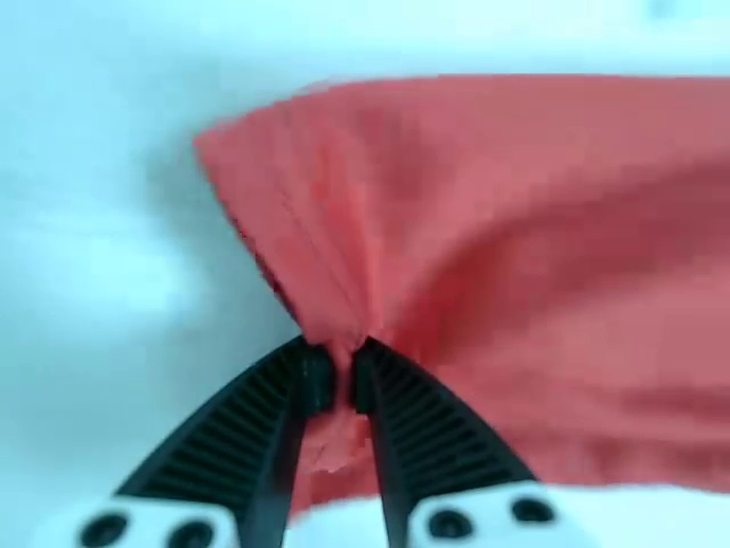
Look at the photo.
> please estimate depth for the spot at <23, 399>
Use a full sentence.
The spot at <23, 399> is at a depth of 16 cm.
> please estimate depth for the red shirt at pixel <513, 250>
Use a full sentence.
The red shirt at pixel <513, 250> is at a depth of 13 cm.
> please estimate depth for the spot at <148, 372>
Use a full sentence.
The spot at <148, 372> is at a depth of 15 cm.
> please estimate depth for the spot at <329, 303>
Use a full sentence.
The spot at <329, 303> is at a depth of 13 cm.
